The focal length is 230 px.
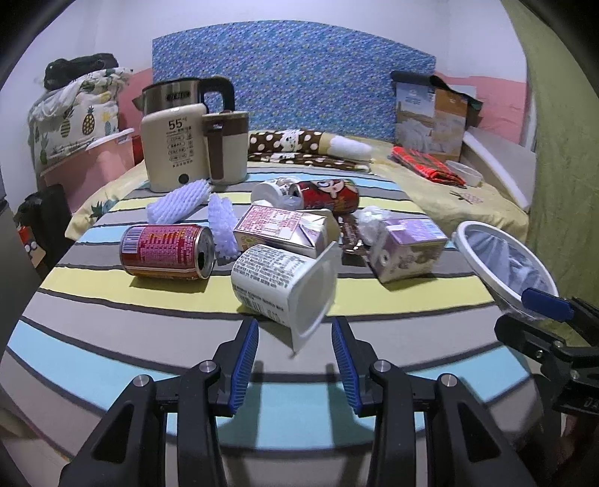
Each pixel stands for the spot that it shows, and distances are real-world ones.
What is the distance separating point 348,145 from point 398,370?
817 millimetres

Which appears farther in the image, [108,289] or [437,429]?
[108,289]

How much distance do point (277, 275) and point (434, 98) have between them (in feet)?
4.453

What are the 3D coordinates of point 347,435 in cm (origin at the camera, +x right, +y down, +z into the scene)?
(3.0, 10.3, 10.8)

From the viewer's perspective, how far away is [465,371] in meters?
0.136

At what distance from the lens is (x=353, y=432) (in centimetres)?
10.9

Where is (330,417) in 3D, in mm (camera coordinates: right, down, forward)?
(21, 94, 118)

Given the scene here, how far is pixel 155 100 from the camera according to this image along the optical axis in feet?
0.902

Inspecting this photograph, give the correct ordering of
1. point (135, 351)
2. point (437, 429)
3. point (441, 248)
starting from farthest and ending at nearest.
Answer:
point (441, 248) → point (135, 351) → point (437, 429)

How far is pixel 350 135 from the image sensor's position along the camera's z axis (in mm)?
1376

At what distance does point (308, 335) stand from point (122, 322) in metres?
0.162

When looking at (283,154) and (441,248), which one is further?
(283,154)

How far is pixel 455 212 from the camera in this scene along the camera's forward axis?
633mm

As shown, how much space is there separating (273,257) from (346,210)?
183mm

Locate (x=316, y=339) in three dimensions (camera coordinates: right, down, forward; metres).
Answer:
(0.014, 0.057, 0.164)

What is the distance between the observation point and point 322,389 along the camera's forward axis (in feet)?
0.439

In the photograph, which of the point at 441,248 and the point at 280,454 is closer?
the point at 280,454

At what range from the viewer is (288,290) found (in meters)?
0.133

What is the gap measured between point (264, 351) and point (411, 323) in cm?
12.6

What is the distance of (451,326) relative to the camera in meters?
0.174

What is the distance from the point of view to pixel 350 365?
0.080 m

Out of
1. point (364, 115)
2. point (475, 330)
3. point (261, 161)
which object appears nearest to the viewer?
point (475, 330)

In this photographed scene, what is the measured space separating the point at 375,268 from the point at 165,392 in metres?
0.205
